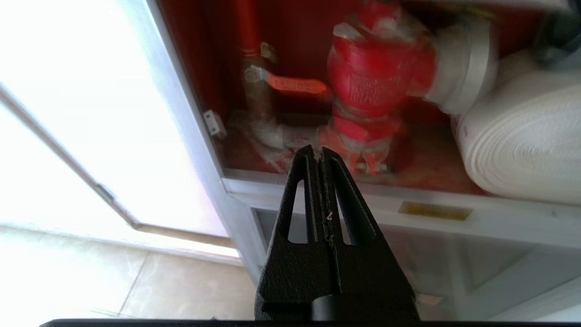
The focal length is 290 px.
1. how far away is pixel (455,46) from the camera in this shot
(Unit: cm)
29.0
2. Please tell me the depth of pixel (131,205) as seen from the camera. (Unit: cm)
113.5
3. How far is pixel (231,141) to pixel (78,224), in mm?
1254
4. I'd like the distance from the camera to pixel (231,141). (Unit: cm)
51.4
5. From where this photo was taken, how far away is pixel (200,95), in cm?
35.0
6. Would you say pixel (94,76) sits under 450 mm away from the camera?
no
